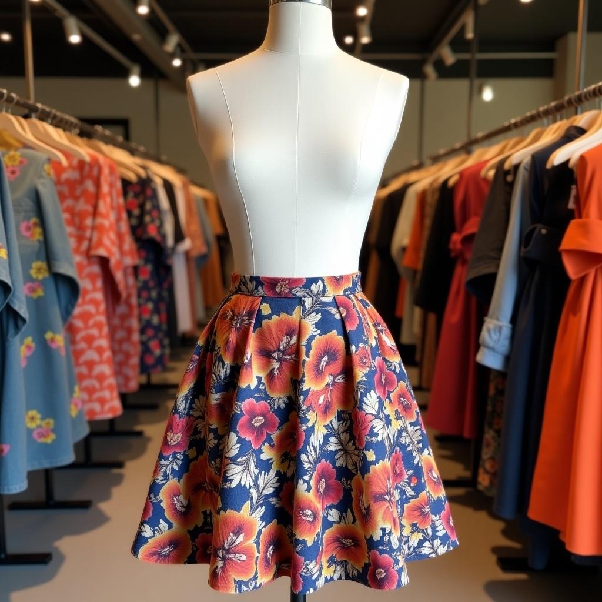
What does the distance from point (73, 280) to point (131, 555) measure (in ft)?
2.95

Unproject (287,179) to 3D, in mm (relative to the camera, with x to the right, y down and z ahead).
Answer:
(-22, -197, 1030)

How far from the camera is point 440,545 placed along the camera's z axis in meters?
1.11

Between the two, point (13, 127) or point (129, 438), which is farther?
point (129, 438)

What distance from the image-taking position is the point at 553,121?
2.16 m

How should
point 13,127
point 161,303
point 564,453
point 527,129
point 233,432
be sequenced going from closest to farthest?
1. point 233,432
2. point 564,453
3. point 13,127
4. point 161,303
5. point 527,129

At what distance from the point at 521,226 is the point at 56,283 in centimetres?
141

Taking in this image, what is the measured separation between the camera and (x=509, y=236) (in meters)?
1.76

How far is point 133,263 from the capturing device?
2.65 metres

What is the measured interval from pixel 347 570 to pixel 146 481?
5.84 feet

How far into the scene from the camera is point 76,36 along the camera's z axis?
3533mm

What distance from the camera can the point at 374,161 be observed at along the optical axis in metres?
1.06

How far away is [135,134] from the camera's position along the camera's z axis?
21.9 ft

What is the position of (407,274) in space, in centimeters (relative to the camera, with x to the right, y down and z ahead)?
(52, -13, 310)

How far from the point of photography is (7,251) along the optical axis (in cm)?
158

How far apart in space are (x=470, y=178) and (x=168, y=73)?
448cm

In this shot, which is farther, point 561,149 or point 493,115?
point 493,115

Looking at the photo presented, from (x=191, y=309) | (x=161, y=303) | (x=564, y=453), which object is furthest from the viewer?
(x=191, y=309)

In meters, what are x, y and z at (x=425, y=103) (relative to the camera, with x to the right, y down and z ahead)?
(1.26, -1.99, 6.43)

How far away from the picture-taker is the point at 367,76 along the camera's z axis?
1.08 metres

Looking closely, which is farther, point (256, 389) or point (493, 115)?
point (493, 115)

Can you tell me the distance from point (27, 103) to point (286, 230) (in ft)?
4.53

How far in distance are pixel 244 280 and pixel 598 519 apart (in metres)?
1.01
